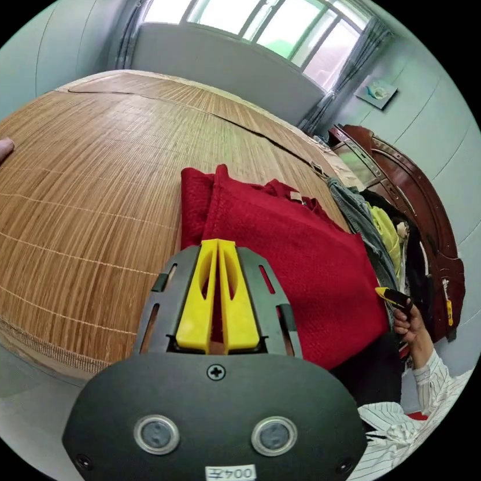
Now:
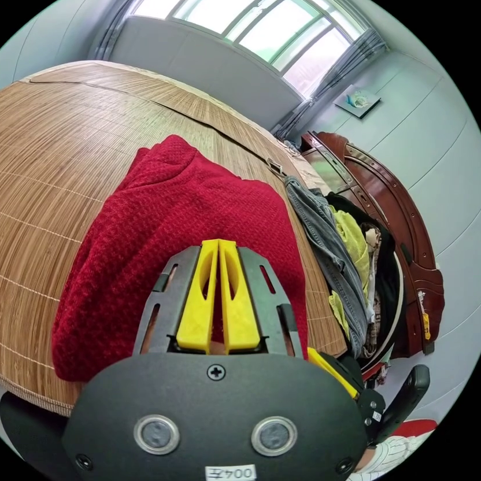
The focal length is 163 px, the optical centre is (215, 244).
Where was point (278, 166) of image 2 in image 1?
[319, 167]
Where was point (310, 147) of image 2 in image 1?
[338, 140]
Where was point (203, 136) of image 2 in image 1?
[263, 147]
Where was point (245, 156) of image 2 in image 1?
[295, 162]
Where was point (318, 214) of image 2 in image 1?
[359, 212]
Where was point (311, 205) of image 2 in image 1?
[353, 204]
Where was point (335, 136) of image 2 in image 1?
[360, 129]
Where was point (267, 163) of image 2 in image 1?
[311, 166]
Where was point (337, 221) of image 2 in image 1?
[374, 216]
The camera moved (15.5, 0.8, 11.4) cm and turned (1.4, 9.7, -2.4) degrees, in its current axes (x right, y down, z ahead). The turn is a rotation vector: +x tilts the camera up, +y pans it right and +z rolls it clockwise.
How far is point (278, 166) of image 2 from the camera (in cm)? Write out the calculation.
Same point in image 1: (319, 167)
Lens distortion: too large to triangulate
Estimated depth ~ 79.4 cm
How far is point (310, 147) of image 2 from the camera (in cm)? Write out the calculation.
Same point in image 1: (338, 140)
Lens distortion: too large to triangulate
Estimated depth ~ 163.4 cm
